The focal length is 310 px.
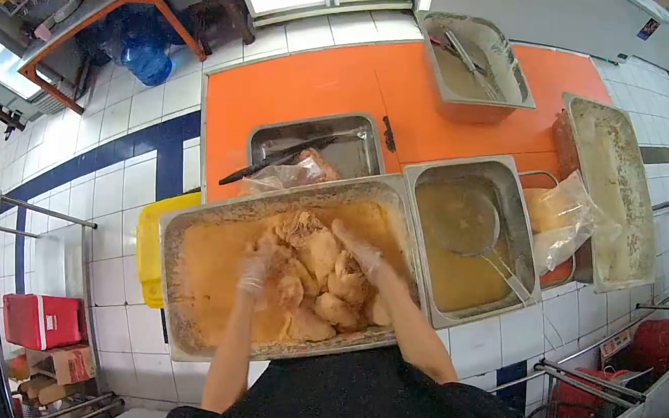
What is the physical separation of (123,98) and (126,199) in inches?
31.23

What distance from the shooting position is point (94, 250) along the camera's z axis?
1514 millimetres

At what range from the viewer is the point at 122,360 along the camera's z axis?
4.488 ft

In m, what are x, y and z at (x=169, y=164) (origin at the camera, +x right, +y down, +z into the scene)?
(-0.962, -0.282, 1.639)

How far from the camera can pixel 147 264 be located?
0.94 metres

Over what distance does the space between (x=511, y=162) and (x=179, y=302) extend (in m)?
0.78

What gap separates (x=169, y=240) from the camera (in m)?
0.59

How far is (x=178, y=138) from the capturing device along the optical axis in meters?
1.69

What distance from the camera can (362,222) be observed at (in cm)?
70.6

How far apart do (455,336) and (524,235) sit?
98.9cm

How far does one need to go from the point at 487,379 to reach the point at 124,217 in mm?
2251

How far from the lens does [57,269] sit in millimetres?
1371

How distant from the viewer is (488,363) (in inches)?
51.80

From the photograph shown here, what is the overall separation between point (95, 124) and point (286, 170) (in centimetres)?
203.4

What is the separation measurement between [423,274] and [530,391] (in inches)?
56.40

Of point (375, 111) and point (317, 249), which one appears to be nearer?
point (317, 249)

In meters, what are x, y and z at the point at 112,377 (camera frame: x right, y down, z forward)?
(-1.327, 0.993, 1.303)

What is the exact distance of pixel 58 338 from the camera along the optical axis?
108.1 cm

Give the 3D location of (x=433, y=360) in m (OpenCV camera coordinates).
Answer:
(0.158, 0.229, 0.423)
